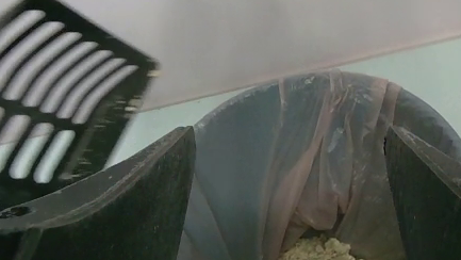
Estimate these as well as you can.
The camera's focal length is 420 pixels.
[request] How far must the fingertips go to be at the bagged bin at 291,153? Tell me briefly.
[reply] Distance is 23.1 centimeters.
